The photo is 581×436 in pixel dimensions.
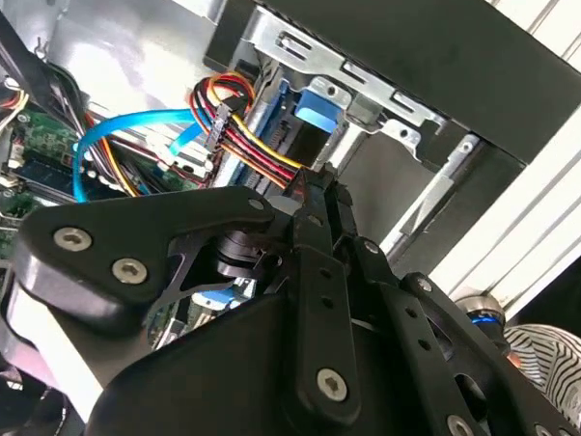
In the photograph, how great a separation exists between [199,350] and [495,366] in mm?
74

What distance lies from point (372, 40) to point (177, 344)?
0.110 meters

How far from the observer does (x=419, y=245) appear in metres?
0.170

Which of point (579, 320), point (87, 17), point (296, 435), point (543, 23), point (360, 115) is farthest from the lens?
point (579, 320)

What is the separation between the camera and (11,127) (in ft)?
0.945

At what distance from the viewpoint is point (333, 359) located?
2.69 inches

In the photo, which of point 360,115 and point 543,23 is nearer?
point 360,115

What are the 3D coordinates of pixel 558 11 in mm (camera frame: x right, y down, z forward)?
(204, -158, 287)

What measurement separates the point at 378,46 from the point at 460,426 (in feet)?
0.366

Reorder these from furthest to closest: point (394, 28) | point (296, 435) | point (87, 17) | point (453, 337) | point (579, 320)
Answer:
point (579, 320) > point (87, 17) > point (394, 28) > point (453, 337) > point (296, 435)

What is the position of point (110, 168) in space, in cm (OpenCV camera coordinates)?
(-11.9, -3.3, 25.3)

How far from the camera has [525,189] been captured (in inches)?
14.26

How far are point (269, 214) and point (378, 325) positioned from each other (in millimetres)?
42

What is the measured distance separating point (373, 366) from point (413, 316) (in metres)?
0.020

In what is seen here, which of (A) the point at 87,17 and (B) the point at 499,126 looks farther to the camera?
(A) the point at 87,17

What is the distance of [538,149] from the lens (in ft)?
0.483

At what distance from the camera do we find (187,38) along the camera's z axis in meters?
0.280

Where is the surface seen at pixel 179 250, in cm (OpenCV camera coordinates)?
(-2.6, 0.8, 8.9)

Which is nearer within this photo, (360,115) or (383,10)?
(383,10)

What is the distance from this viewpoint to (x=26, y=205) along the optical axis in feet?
1.062

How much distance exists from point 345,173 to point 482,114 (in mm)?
187

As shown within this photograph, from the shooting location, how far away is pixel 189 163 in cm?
30.0

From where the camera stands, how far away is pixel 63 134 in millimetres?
295
